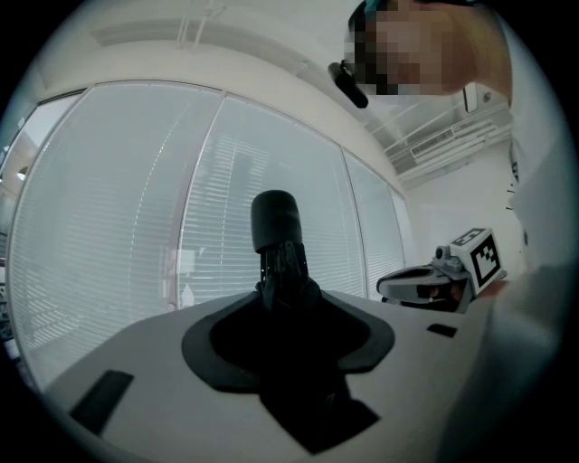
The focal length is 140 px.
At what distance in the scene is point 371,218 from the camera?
1.152 meters

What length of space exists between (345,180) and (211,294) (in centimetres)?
117.1

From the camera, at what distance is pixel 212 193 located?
0.500 meters

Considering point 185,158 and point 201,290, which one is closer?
point 201,290

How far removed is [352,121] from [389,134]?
1048 millimetres

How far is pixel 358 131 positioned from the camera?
176.9 cm

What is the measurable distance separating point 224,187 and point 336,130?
1451mm

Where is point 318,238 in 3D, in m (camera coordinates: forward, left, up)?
(0.745, -0.162, -0.045)

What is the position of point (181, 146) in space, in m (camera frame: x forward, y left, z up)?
(0.454, 0.480, 0.370)

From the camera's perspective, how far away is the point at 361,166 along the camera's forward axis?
1.362m

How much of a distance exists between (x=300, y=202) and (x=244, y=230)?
0.347 meters

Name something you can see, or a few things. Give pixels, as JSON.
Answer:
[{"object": "umbrella", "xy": [277, 243]}]

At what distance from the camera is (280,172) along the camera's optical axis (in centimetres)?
71.2

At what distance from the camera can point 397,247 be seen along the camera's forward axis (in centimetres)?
143.2

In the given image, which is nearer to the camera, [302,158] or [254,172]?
[254,172]

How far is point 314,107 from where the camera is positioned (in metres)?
1.186

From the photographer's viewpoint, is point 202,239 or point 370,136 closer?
point 202,239

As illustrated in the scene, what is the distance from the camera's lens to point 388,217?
1458mm
